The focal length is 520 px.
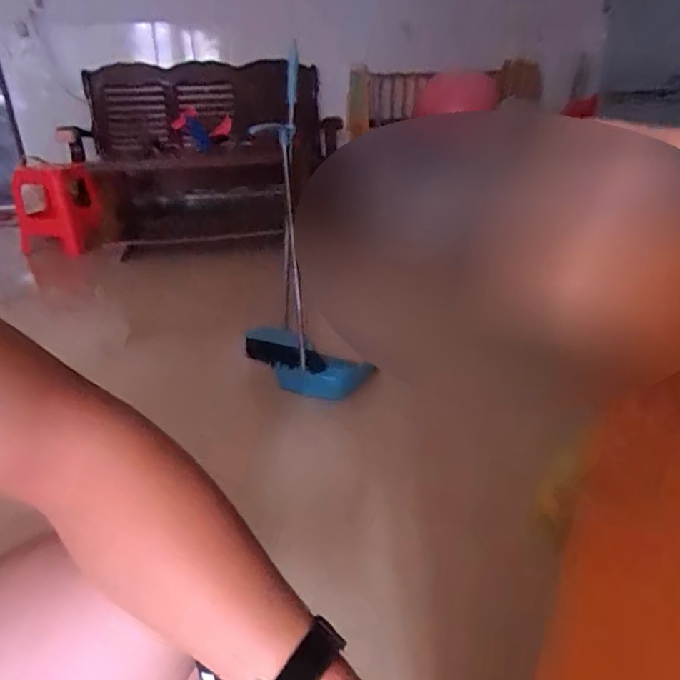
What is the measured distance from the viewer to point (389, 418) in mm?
1337

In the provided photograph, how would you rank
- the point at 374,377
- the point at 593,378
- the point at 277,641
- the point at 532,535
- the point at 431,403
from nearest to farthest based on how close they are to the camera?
the point at 277,641
the point at 593,378
the point at 532,535
the point at 431,403
the point at 374,377

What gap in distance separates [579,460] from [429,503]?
14.29 inches

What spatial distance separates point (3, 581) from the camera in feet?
1.113

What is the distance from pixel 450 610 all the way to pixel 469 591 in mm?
66

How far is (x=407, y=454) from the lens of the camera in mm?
1275

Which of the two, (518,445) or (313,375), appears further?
(313,375)

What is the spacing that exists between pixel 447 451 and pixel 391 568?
320mm

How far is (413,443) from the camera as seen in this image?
127.1 cm

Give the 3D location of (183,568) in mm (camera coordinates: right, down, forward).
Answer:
(-91, 132, 302)

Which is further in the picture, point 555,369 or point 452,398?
point 452,398

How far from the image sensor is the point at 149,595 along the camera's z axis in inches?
11.94

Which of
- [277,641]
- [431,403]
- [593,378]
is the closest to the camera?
[277,641]

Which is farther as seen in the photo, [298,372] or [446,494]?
[298,372]

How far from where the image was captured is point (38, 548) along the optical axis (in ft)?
1.145

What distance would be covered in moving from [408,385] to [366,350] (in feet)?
0.564

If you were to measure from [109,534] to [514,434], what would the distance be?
0.971 m

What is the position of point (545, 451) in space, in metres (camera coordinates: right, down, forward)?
(0.427, 0.231, 1.084)

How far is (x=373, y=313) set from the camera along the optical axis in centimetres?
145.8

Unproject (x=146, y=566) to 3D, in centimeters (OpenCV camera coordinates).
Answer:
(-11.2, 13.1, 30.1)

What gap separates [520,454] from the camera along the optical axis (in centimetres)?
111.9

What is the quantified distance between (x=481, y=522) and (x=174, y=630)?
988mm

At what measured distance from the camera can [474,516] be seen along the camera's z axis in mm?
1178
